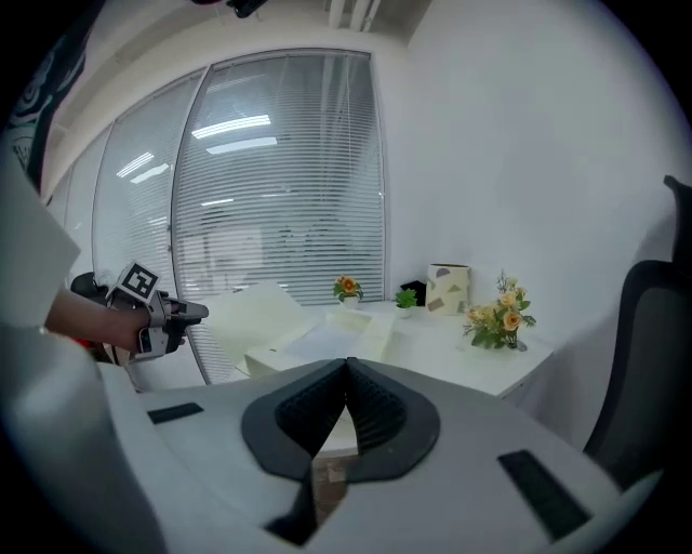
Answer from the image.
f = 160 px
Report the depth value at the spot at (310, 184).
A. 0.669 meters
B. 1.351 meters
A
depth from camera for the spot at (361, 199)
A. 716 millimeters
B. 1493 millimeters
A
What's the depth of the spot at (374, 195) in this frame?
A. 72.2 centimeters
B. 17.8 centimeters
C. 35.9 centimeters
A
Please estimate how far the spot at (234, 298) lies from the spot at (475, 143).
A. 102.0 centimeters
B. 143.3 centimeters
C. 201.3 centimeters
A
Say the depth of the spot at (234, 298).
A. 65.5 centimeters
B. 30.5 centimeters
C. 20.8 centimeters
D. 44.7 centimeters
D
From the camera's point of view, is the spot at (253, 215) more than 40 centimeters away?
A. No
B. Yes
B
